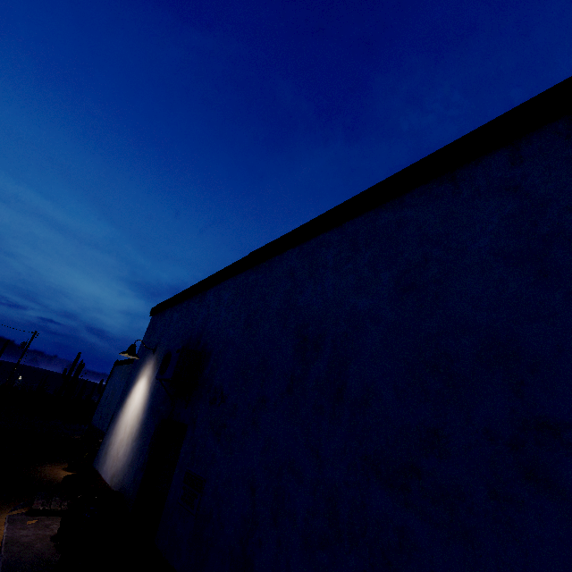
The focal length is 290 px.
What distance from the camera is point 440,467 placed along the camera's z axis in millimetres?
1793

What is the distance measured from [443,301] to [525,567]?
4.90 feet

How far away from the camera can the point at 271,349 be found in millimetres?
3611

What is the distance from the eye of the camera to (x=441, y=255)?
7.84 feet

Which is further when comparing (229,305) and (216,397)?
(229,305)

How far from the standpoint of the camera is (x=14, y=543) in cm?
467

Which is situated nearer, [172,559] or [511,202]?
[511,202]

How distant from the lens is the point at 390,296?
261 centimetres

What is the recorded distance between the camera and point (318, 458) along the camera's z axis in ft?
8.09

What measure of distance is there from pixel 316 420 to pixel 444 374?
4.00 ft

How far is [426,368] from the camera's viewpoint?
2.10 metres

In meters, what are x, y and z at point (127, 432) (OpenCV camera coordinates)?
(-3.48, 3.21, 6.28)

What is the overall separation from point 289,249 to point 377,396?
2567 millimetres

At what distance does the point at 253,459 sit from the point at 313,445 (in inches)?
34.4

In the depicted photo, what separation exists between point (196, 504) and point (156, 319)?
19.2ft

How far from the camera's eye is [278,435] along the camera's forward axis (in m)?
2.92

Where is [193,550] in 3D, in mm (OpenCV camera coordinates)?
(-1018, 2917, 3148)

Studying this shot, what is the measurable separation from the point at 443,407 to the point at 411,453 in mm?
382

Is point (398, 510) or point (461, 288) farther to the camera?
point (461, 288)

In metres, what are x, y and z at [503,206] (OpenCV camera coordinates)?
(1.66, -0.61, 2.18)

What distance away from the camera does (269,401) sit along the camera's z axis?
10.6ft

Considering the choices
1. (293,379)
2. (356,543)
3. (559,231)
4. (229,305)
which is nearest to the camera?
(559,231)

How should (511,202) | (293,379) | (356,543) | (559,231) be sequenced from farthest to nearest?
(293,379), (511,202), (356,543), (559,231)
